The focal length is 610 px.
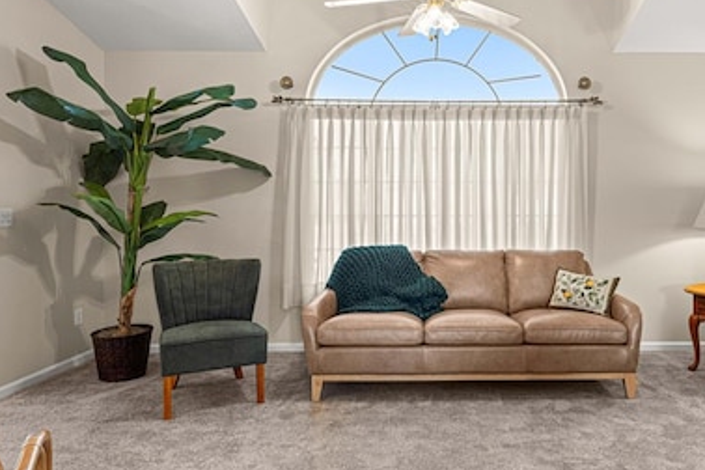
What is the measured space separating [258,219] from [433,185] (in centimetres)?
150

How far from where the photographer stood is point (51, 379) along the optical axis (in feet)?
15.7

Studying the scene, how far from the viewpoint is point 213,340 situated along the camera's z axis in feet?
12.7

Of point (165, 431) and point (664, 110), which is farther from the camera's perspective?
point (664, 110)

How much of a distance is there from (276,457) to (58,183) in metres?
2.92

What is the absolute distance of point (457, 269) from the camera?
15.1 ft

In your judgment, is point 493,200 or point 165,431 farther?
point 493,200

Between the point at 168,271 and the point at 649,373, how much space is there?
3.45m

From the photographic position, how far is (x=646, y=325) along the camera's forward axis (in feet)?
16.2

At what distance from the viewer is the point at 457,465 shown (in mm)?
2912

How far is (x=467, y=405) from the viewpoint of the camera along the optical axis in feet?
12.3

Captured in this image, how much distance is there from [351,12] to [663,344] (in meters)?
3.87

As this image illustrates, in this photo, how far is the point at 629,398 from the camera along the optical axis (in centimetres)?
371

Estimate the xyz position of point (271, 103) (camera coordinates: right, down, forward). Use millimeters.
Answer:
(-659, -1116, 5230)

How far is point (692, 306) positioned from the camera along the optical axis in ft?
15.2

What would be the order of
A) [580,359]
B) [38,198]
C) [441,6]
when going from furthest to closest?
[38,198] > [580,359] > [441,6]

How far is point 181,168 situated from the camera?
5.35 m

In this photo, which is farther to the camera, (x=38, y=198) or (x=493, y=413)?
(x=38, y=198)

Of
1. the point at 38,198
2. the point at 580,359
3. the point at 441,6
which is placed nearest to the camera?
the point at 441,6

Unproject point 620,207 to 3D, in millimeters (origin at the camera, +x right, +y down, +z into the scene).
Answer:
(2281, -227, 4918)

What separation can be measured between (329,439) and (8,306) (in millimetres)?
2446

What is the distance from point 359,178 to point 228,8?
1.63 metres

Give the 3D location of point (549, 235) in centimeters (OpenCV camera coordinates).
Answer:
(166, 1, 495)
